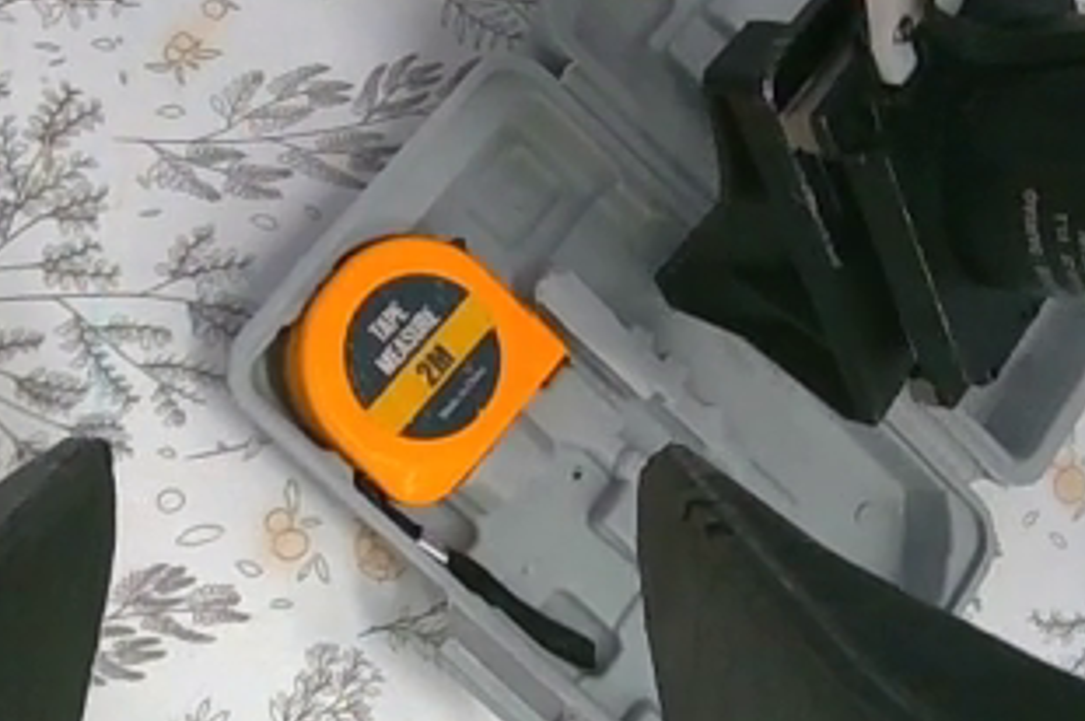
Prompt: The direction from the case @ [561, 162] to the tape measure @ [414, 355] in the image: down or up? Return JSON.
Response: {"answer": "down"}

Prompt: is the tape measure @ [414, 355] less than 3 inches across
Return JSON.
Response: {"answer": true}

